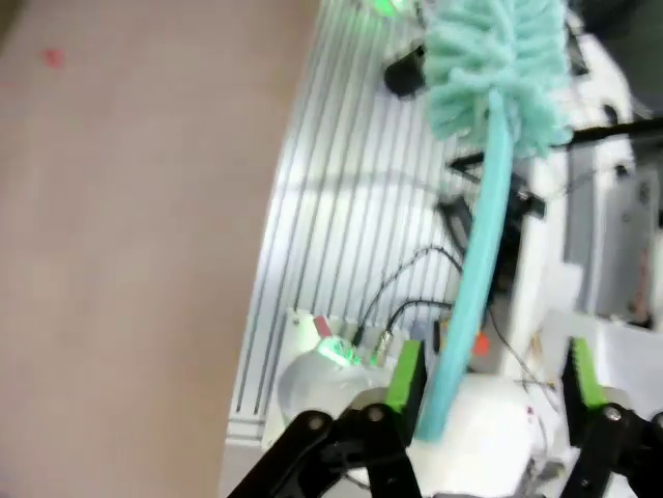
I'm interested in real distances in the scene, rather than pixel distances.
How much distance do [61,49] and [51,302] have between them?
0.867 feet

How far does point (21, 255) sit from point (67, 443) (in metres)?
0.192

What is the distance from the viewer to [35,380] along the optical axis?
265 millimetres

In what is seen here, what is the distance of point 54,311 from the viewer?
28.5 centimetres

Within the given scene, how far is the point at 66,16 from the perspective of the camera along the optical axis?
10.28 inches

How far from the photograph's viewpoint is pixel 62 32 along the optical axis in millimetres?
263

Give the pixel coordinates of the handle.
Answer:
[479,250]

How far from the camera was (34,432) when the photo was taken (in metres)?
0.256

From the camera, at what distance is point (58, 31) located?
0.259 meters

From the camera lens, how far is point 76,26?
0.893ft

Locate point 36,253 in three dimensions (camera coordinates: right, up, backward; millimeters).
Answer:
(-286, 14, -273)

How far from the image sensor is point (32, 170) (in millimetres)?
266

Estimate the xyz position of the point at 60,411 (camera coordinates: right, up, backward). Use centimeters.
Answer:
(-27.7, -14.2, -28.0)
